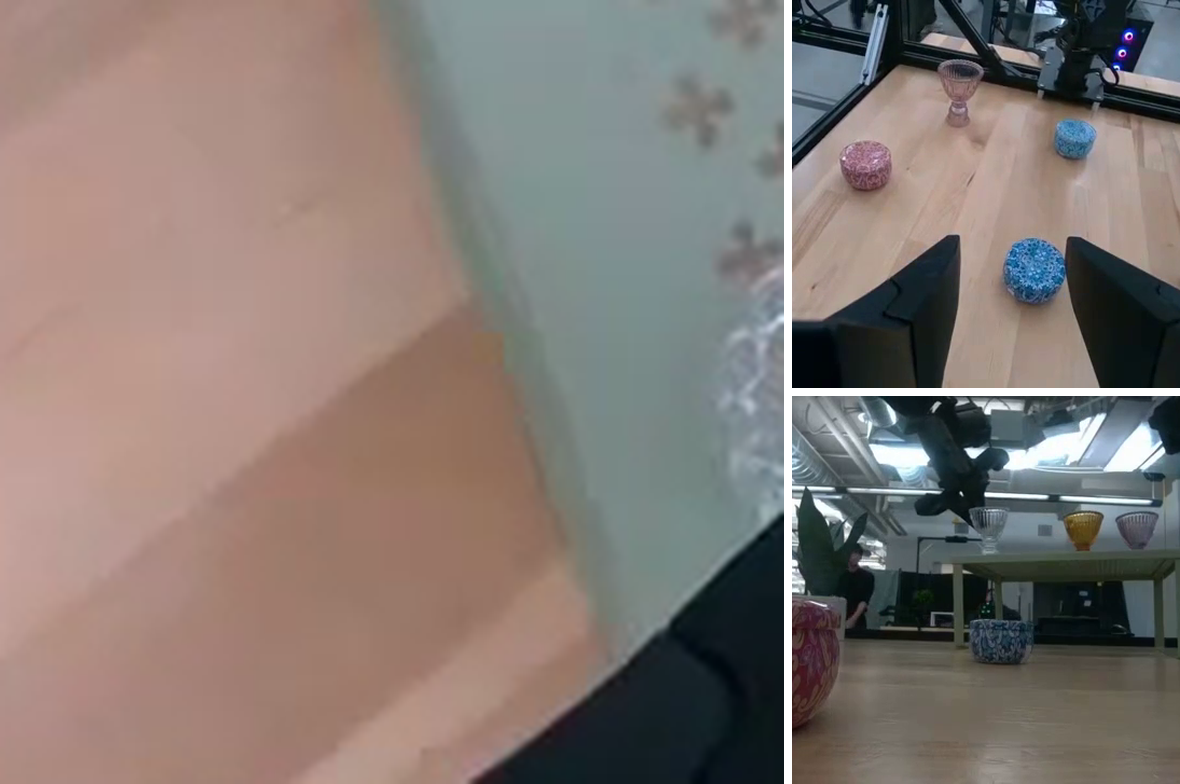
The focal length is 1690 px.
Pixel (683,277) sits 167 millimetres from the camera.
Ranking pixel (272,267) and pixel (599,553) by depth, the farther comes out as pixel (272,267).
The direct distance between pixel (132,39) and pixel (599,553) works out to 160 millimetres.
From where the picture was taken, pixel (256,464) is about 302 millimetres away.
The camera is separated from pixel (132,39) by 298 millimetres.
